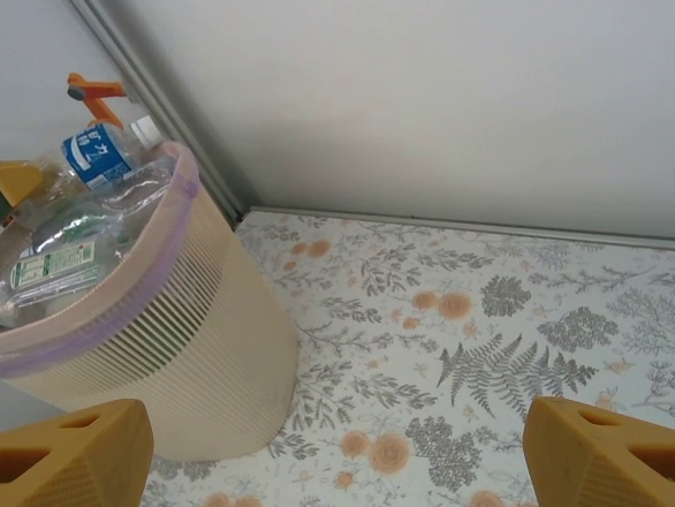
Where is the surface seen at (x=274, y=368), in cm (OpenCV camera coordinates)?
(-7.3, 13.2, 52.3)

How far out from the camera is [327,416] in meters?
0.527

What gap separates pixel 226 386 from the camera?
0.454 m

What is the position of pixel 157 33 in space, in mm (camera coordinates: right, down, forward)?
(-302, -368, 755)

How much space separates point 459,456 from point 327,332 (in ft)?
0.781

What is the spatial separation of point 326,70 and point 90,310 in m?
0.452

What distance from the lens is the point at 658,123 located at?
46.4 centimetres

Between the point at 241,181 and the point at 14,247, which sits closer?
the point at 14,247

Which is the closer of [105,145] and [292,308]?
[105,145]

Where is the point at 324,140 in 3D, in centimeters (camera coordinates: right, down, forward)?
(-2.2, -18.5, 74.0)

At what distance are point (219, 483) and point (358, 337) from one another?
9.41 inches

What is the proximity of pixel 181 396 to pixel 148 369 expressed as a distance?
0.054 meters

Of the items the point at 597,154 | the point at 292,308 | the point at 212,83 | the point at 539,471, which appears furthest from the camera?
the point at 212,83

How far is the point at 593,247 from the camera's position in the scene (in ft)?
1.779

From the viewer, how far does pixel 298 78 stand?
0.669 m

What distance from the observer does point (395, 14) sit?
52.1 centimetres

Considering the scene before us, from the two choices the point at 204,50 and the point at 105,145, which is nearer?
the point at 105,145

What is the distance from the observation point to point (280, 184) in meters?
0.900

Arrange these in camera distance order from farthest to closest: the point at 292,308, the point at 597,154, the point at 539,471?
the point at 292,308 → the point at 597,154 → the point at 539,471

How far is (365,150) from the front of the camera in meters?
0.707

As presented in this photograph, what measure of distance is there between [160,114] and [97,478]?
825 mm

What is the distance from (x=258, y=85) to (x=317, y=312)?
1.222 feet

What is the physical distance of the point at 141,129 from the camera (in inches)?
19.05
